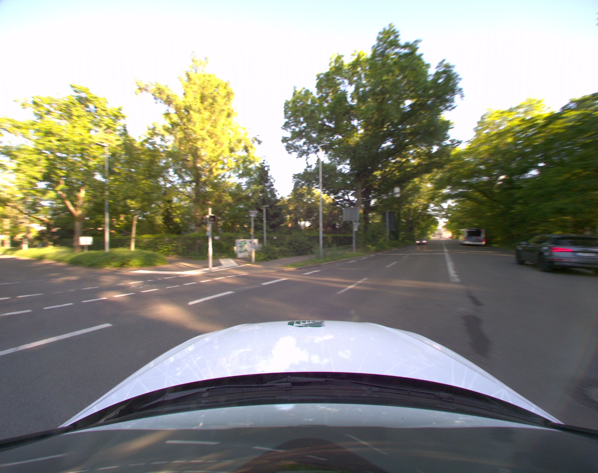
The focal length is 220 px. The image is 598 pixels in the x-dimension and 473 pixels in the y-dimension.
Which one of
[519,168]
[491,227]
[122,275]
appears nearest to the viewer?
[122,275]

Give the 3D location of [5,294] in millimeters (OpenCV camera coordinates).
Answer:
(-9508, 1861, 7149)

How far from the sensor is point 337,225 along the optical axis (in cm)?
5002

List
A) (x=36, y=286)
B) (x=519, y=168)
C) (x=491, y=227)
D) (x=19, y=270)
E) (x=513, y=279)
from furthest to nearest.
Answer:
1. (x=491, y=227)
2. (x=519, y=168)
3. (x=19, y=270)
4. (x=36, y=286)
5. (x=513, y=279)

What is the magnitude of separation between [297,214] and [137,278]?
3261 centimetres

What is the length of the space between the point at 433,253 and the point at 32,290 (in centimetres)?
2491

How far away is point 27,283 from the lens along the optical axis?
920 centimetres

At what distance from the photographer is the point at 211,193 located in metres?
20.3

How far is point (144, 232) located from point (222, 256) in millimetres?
15613

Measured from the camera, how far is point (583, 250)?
836 cm

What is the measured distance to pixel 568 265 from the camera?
27.9 feet

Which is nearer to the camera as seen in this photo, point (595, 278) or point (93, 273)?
point (595, 278)

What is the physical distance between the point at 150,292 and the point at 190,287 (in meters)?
1.18

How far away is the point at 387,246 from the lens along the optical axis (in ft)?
97.1

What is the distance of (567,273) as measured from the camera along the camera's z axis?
933 cm

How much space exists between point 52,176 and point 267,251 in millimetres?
17845

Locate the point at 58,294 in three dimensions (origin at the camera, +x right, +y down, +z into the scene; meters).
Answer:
(-7.77, 1.86, 7.10)

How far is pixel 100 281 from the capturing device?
9.60m

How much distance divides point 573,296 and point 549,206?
54.5 feet

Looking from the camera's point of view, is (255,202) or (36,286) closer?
(36,286)

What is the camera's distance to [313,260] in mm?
15948

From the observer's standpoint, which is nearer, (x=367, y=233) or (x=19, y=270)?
(x=19, y=270)

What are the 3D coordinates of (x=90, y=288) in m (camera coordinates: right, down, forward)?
(-7.70, 1.90, 8.11)
